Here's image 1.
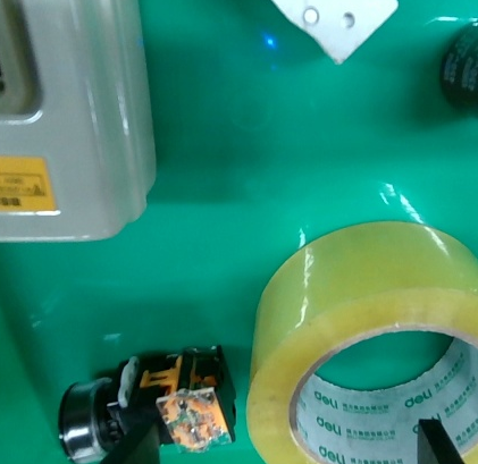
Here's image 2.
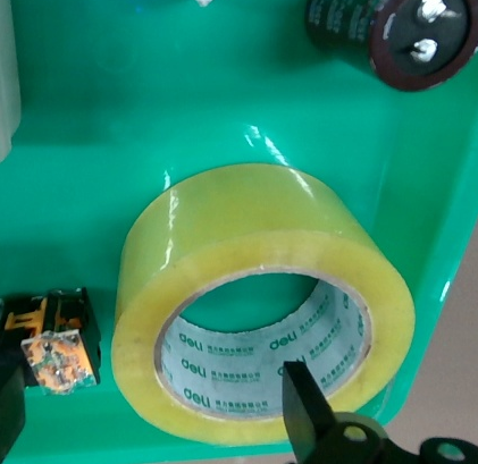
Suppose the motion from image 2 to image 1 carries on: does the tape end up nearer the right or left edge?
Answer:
right
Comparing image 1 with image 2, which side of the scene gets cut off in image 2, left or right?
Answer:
left
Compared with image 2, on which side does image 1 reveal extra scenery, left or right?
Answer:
left
